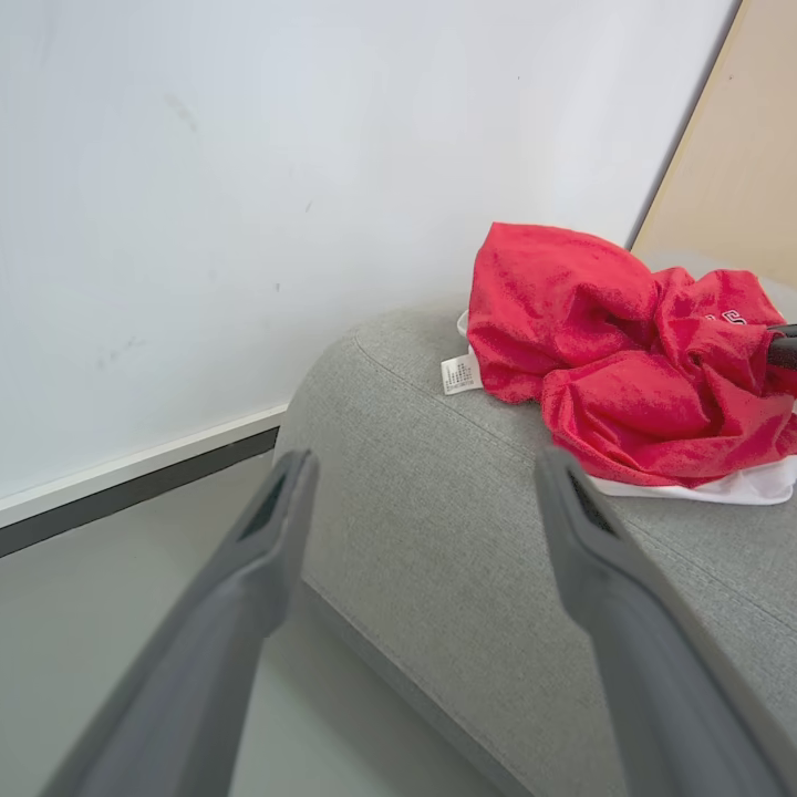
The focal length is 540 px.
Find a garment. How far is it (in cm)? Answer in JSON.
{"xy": [625, 344], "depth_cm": 37.9}
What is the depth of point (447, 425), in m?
0.382
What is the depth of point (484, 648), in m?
0.373
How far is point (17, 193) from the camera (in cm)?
40.2
